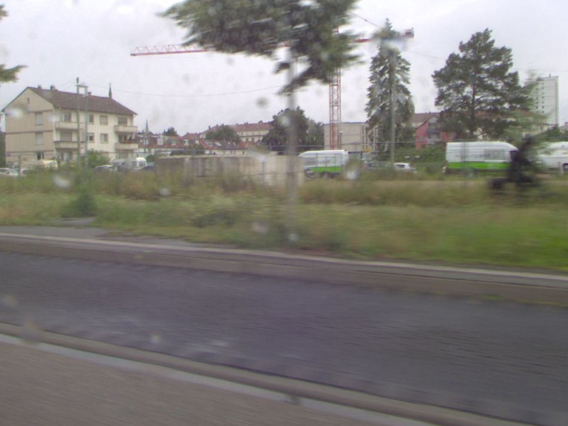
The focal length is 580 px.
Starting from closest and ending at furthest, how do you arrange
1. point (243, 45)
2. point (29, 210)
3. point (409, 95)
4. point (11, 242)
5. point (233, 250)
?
1. point (243, 45)
2. point (233, 250)
3. point (11, 242)
4. point (29, 210)
5. point (409, 95)

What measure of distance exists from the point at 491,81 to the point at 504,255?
7025 cm

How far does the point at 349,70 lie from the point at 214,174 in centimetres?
1489

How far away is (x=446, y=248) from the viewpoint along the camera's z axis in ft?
28.1

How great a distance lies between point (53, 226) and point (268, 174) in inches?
563

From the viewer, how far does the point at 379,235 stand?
945 centimetres

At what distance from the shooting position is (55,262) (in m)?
8.85

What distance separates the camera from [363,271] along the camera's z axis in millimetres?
7159

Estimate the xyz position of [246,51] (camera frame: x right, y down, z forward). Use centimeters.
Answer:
(-55, -227, 837)

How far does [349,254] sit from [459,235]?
162 cm

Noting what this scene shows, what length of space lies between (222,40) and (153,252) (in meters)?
3.22

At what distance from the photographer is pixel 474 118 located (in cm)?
7331

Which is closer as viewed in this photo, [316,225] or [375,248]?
[375,248]

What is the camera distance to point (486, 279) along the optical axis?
6.69 metres

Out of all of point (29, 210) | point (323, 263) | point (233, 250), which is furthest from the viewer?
point (29, 210)

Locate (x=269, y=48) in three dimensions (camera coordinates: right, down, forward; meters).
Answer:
(-0.25, -2.62, 9.50)

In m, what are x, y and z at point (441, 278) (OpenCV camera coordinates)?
(1.76, 0.70, 6.80)

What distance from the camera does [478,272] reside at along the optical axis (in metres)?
7.25

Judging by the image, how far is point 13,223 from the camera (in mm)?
13194

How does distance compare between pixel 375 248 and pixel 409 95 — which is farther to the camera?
pixel 409 95

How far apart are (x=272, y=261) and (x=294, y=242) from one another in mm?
985

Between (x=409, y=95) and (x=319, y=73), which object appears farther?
(x=409, y=95)

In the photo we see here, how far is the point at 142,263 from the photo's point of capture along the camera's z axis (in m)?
8.49
